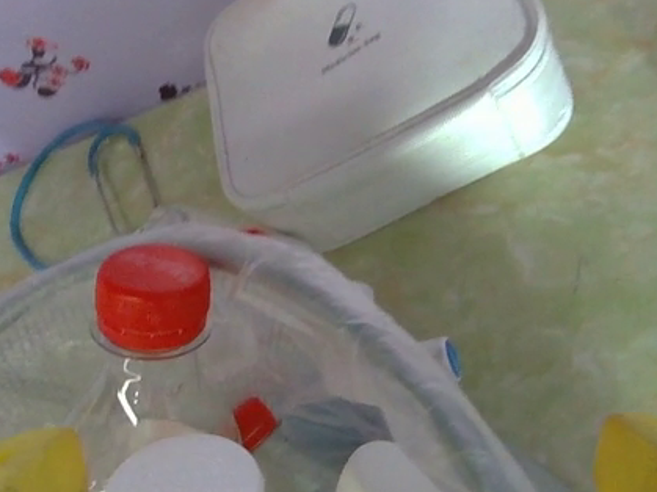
> Measured side to side, is the red cap larger than 5.1 cm? True or false?
False.
